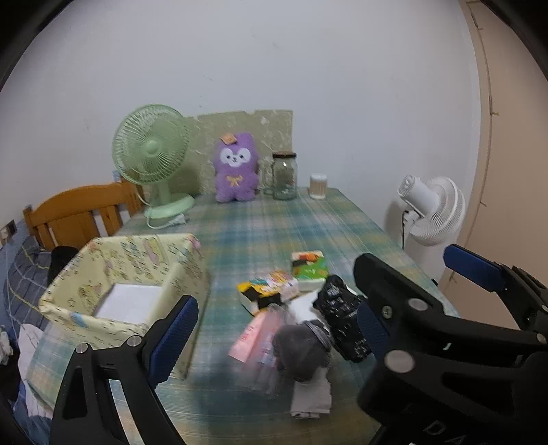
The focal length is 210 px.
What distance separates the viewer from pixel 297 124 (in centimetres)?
62.7

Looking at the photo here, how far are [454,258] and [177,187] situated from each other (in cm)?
77.1

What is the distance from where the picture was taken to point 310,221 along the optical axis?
498 mm

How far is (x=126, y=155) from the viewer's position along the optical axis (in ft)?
1.306

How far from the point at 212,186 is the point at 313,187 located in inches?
13.62

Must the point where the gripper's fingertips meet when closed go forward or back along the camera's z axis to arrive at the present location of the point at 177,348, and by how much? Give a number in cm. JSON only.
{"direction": "back", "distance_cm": 5.3}

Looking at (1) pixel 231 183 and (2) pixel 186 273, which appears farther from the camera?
(1) pixel 231 183

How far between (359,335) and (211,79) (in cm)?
75.5

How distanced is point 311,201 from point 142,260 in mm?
492

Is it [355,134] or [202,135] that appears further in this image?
[355,134]

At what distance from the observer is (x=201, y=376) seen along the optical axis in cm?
18.3

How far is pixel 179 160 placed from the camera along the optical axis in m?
0.493

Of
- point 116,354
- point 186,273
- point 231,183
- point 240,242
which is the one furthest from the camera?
point 231,183

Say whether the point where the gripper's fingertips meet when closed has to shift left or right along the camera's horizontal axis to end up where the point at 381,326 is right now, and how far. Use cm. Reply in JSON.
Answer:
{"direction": "right", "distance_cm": 3.7}

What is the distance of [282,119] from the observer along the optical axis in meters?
0.614

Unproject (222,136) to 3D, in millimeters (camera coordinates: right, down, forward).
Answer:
(-175, -338, 614)

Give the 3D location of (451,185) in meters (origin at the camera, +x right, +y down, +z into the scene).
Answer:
(0.643, -0.200, 0.556)

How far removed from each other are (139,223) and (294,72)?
0.678 metres

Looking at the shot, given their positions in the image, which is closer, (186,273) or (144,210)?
(186,273)

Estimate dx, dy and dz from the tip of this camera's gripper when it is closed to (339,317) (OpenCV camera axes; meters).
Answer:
(0.068, 0.049, 0.076)

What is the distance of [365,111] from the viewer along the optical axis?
2.020 feet

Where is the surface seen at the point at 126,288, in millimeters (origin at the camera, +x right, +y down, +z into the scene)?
(-249, 82, 280)

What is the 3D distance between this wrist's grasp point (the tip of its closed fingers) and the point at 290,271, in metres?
0.216

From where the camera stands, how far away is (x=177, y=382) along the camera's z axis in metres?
0.172

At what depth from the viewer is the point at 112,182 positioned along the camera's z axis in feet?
1.992

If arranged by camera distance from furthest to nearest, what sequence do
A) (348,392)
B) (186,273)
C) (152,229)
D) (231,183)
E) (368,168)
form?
(368,168) → (231,183) → (152,229) → (186,273) → (348,392)

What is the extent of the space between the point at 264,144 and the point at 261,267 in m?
0.471
